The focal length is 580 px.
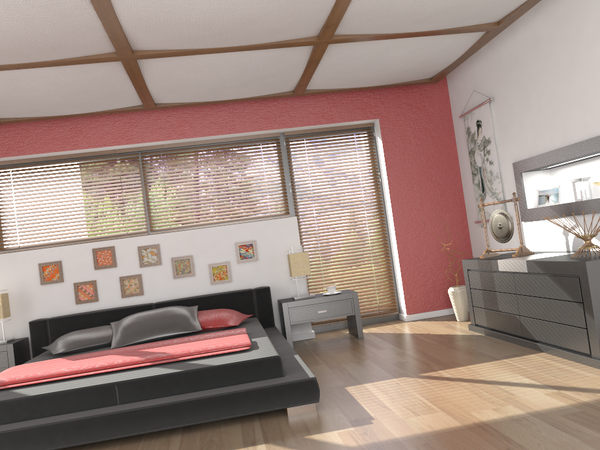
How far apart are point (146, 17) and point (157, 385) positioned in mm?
2104

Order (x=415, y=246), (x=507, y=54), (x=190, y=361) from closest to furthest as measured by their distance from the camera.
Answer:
(x=190, y=361) < (x=507, y=54) < (x=415, y=246)

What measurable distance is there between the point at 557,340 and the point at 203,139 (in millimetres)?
3743

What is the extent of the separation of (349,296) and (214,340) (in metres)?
1.72

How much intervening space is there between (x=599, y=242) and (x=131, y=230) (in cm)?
417

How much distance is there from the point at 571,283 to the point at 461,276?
2573 millimetres

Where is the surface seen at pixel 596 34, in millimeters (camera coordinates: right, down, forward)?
(1936, -1246, 3735)

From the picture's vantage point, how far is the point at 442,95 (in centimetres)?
606

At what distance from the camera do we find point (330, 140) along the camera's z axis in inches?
239

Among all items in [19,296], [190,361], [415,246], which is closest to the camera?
[190,361]

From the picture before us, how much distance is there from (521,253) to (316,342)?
202 cm

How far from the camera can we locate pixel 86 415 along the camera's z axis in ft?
9.89

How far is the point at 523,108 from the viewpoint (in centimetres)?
470

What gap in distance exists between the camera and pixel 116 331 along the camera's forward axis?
469 cm

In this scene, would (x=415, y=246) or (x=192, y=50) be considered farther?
(x=415, y=246)

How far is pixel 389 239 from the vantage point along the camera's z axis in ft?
20.1

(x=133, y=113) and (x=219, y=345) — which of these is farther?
(x=133, y=113)

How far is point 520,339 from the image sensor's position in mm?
4074

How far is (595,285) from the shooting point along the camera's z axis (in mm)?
3259

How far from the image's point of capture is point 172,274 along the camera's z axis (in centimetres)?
548

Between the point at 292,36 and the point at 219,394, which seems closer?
the point at 219,394

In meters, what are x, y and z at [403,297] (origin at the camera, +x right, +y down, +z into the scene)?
(1.06, 0.74, 5.91)

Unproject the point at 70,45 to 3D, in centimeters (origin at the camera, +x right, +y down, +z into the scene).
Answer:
(-145, -113, 364)
